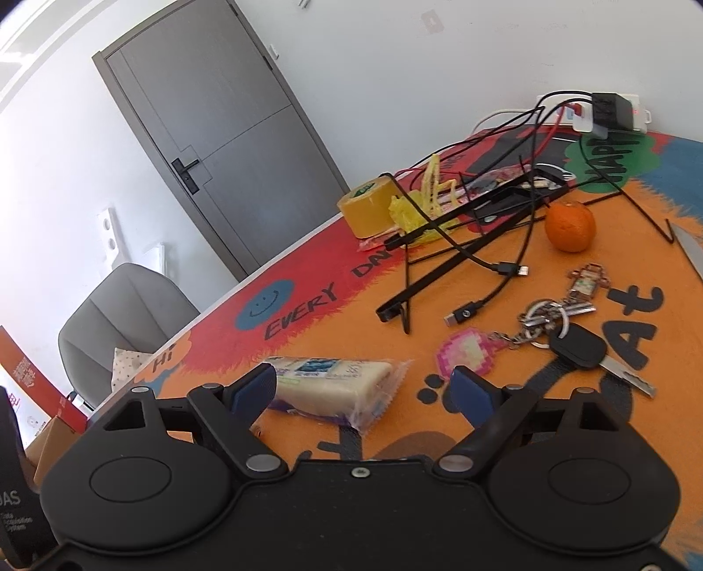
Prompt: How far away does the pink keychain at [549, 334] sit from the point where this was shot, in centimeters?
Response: 16.8 centimeters

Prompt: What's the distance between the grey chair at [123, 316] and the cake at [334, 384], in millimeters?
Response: 935 millimeters

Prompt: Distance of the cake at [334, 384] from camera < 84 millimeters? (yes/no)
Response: no

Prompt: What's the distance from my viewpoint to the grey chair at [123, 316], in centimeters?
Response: 80.7 centimeters

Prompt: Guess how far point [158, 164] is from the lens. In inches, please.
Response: 57.3 inches

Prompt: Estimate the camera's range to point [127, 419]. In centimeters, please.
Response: 7.1 centimeters

